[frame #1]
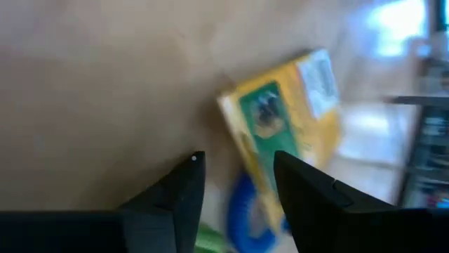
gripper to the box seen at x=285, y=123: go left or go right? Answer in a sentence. Aligning the TCP with the box seen at x=285, y=123 requires a shift to the right.
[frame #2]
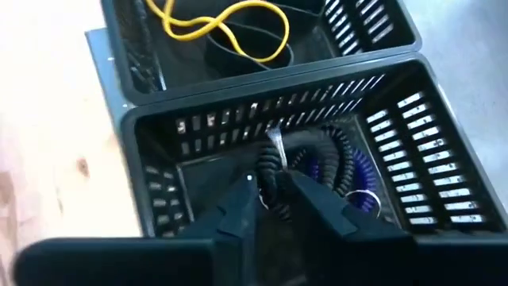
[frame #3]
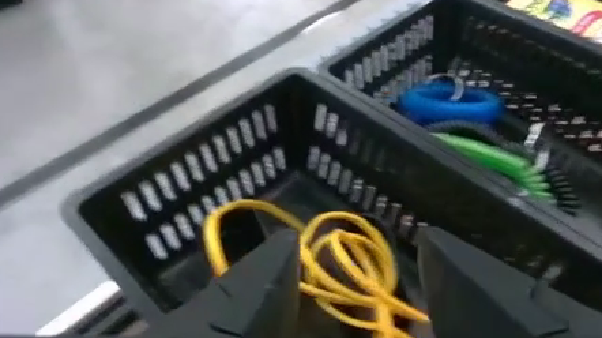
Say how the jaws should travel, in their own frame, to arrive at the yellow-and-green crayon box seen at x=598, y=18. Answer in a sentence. In the end effector's own frame, reaching the yellow-and-green crayon box seen at x=598, y=18 takes a move of 15.7 centimetres to the right, 5.0 centimetres up and 18.5 centimetres forward.
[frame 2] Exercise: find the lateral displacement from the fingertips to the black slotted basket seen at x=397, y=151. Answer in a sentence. Measured left/right from the fingertips, the black slotted basket seen at x=397, y=151 sits 15.1 centimetres to the right.
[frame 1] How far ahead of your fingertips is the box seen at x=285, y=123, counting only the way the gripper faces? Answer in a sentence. Moving straight along its axis, the tool tip reaches the level of the box seen at x=285, y=123 after 2.3 centimetres.
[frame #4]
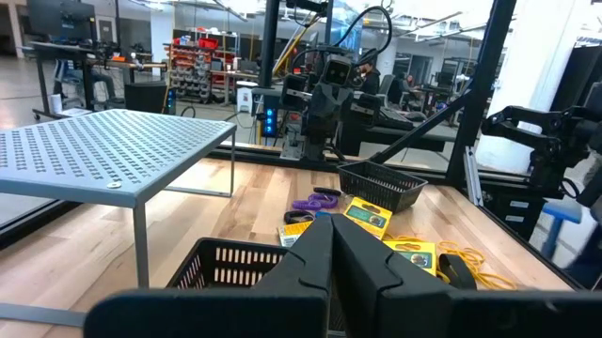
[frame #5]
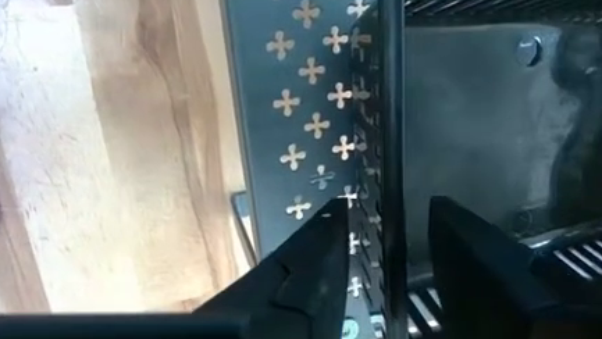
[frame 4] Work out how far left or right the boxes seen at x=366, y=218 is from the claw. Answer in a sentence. The sideways correction needed to align the end effector with the boxes seen at x=366, y=218 is 9.0 centimetres to the right.
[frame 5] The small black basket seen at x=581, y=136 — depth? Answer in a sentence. Seen from the camera, the small black basket seen at x=581, y=136 lies at a depth of 17.8 centimetres.
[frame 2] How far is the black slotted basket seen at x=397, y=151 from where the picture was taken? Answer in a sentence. Measured from the camera, the black slotted basket seen at x=397, y=151 is 29.2 centimetres away.
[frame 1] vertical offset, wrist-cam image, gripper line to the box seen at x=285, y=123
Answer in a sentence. In the gripper frame, the box seen at x=285, y=123's up/down displacement from the approach line is 1.2 centimetres up.
